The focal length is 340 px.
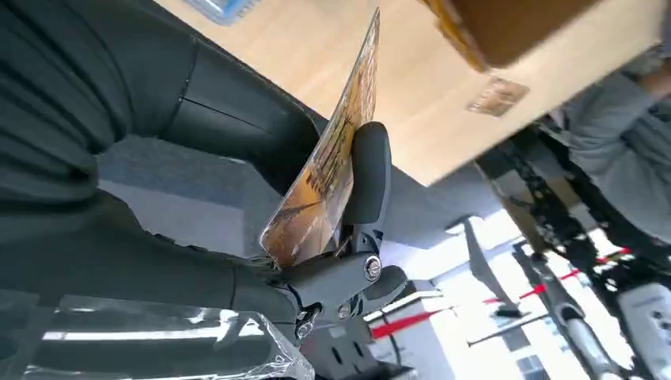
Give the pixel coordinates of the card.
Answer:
(324,166)

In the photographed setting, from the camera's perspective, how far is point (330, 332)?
3.257 ft

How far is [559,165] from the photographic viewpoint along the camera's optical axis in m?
0.961

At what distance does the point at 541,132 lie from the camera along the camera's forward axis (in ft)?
3.029

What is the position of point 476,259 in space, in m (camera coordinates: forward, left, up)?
(3.265, -1.347, -0.644)

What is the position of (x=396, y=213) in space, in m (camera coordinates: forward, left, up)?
(2.763, -0.484, -0.172)

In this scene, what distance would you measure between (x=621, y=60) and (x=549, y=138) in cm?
49.4

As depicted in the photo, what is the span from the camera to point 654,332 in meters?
1.307

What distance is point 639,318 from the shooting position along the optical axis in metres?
1.344

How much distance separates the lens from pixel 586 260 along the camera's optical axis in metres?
1.491

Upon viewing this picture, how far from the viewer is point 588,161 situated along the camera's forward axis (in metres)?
0.725

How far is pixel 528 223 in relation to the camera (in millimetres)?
2015
